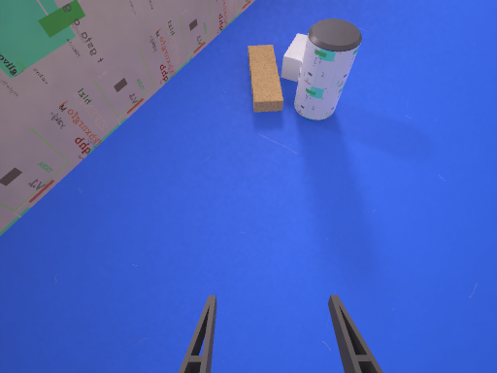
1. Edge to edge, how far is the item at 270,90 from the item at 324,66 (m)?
About 0.021 meters
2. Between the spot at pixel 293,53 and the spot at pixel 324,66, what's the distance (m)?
About 0.126 meters
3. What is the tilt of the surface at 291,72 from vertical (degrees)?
About 0°
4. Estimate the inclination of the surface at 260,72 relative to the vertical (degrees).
About 90°
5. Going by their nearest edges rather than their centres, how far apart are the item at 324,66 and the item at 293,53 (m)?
About 0.032 meters
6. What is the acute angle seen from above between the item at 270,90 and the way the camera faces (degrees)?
About 3°
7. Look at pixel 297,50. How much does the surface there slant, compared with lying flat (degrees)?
About 0°
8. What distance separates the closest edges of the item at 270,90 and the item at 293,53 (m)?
About 0.009 meters
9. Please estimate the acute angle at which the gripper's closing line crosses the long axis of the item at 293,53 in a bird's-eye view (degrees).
About 65°
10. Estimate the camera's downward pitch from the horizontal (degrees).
About 61°
